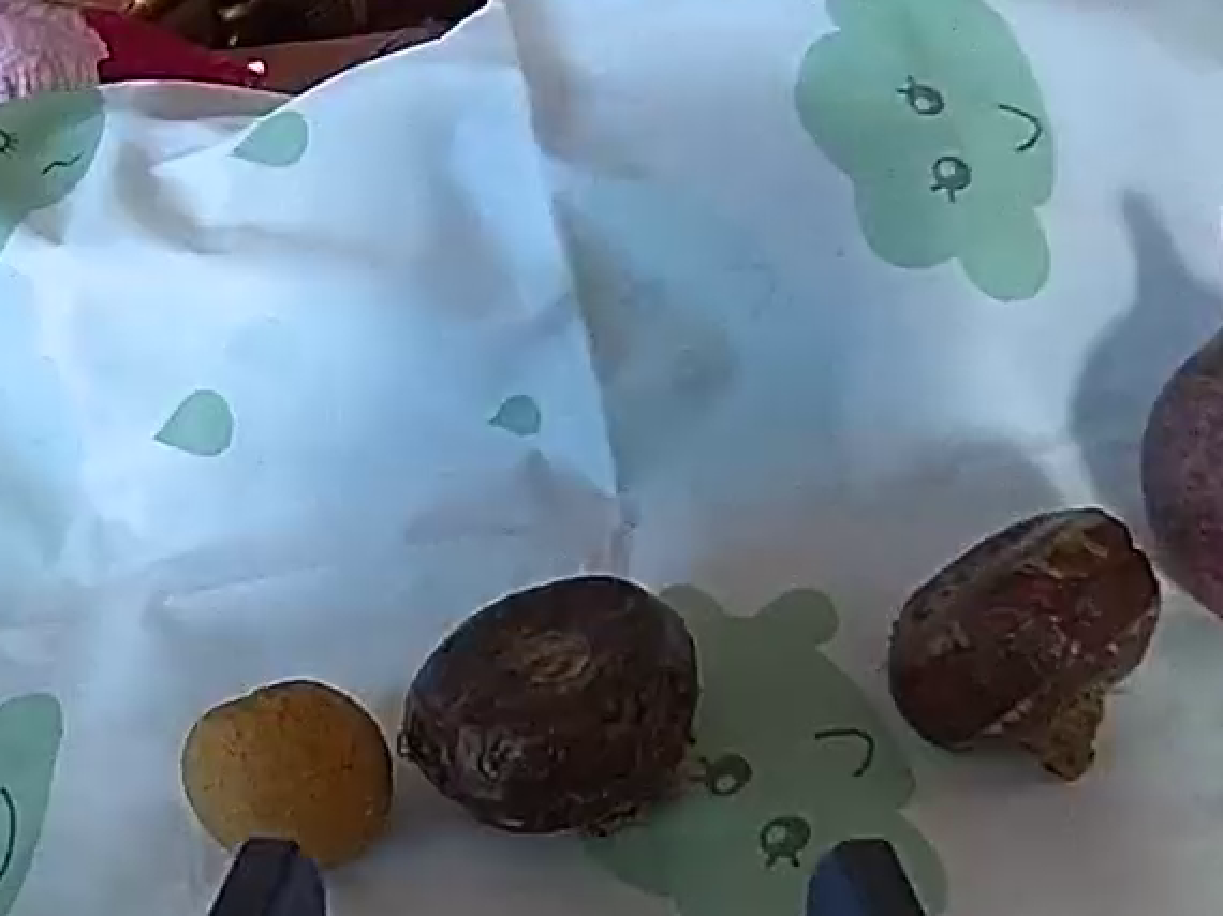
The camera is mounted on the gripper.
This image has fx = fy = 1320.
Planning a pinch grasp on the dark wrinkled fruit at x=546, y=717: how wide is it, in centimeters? ~3.8 centimeters
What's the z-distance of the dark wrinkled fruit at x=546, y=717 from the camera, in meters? ~0.163 meters
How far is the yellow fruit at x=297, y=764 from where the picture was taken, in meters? ~0.165 meters
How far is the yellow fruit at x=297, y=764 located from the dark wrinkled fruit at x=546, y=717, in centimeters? ~3.3 centimeters
